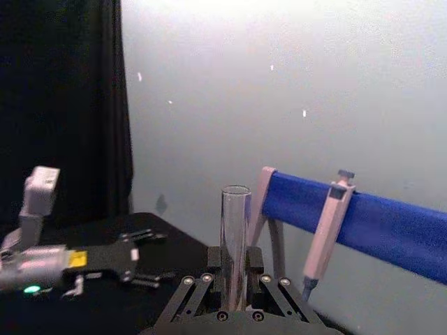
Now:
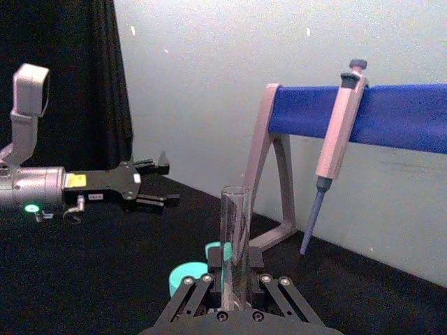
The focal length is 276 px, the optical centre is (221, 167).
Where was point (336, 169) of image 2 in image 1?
[323, 268]
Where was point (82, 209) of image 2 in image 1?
[80, 291]
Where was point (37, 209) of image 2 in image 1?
[37, 288]
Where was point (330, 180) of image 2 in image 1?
[317, 280]
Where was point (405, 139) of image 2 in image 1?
[387, 254]
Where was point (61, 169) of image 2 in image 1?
[62, 247]
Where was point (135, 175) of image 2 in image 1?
[133, 251]
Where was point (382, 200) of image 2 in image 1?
[369, 282]
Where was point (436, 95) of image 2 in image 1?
[415, 218]
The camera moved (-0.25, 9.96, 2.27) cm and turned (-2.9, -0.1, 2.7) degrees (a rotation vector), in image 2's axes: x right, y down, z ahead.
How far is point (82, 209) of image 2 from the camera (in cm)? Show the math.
In image 1: (80, 291)
Lens distortion: small
Corrected for the turn = (80, 291) rotated by (2.9, 0.1, -2.7) degrees = (89, 281)
Parallax in y = 281 - 209 = 72 px
Pixels from centre = 281 - 167 = 114 px
Depth = (focal length · move down - pixels from centre · move ahead) / parallax = (276 · 9.96 - 114 · 2.27) / 72 = (2748.96 - 258.78) / 72 = 2490.18 / 72 = 34.6 cm
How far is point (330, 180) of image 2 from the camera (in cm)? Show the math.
In image 1: (317, 280)
Lens distortion: small
Corrected for the turn = (317, 280) rotated by (2.9, 0.1, -2.7) degrees = (321, 260)
Parallax in y = 260 - 180 = 80 px
Pixels from centre = 260 - 167 = 93 px
Depth = (focal length · move down - pixels from centre · move ahead) / parallax = (276 · 9.96 - 93 · 2.27) / 80 = (2748.96 - 211.11) / 80 = 2537.85 / 80 = 31.7 cm
